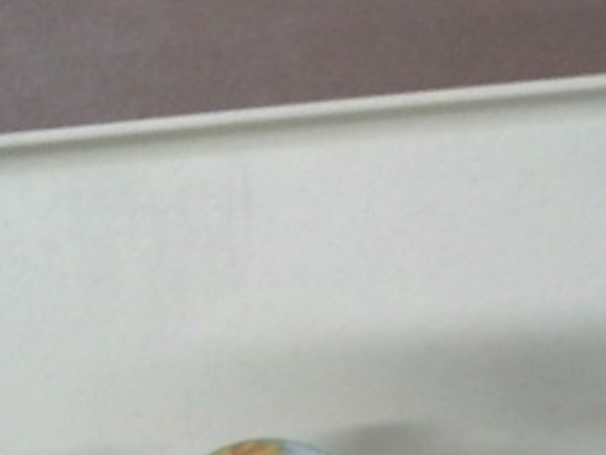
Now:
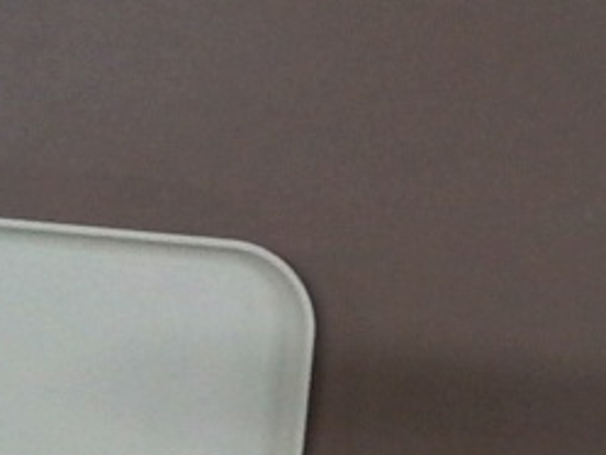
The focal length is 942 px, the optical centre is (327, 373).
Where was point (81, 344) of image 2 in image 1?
[462, 270]
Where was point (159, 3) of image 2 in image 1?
out of view
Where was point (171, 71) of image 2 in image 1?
out of view
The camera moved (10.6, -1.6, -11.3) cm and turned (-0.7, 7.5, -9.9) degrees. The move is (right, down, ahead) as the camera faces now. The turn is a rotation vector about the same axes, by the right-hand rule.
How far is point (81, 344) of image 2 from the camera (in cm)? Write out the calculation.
Match in image 1: (462, 270)
Lens distortion: small
Without the rotation = (462, 270) rotated by (0.7, -7.5, 9.9) degrees = (355, 274)
Parallax in x = 355 − 81 = 274 px
Pixels from centre = 355 − 327 = 28 px
Depth = (focal length × move right − pixels from centre × move ahead) ÷ parallax = (942 × 10.6 − 28 × (-11.3)) ÷ 274 = (9985.2 − (-316.4)) ÷ 274 = 10301.6 ÷ 274 = 37.6 cm
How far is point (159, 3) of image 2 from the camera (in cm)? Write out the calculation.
Match in image 1: out of view, so can't triangulate
Depth ≈ 35.4 cm
